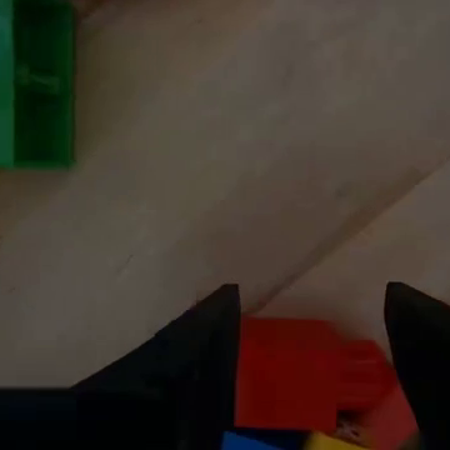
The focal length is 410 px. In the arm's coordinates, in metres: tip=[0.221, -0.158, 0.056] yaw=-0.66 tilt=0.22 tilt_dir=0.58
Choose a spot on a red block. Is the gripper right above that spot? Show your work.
Red block: pixel (301, 374)
Spot straight below the gripper: (291, 250)
Error right in the image ~ 0.000 m
Error up in the image ~ -0.041 m
Image right, in the arm's axes = (cos(yaw), sin(yaw)) = (cos(-0.66), sin(-0.66)) = (0.790, -0.613)
Image up, in the arm's axes = (-sin(yaw), cos(yaw)) = (0.613, 0.790)
Move = error right * image right + error up * image up = 0.000 * (0.790, -0.613) + (-0.041) * (0.613, 0.790) = (-0.025, -0.032) m
New position = tip + move = (0.221, -0.158) + (-0.025, -0.032) = (0.196, -0.190) m
Distance to move = sqrt((-0.025)**2 + (-0.032)**2) = 0.041 m
Lined up (within 0.02 m)? 0.041 >= 0.02, so no
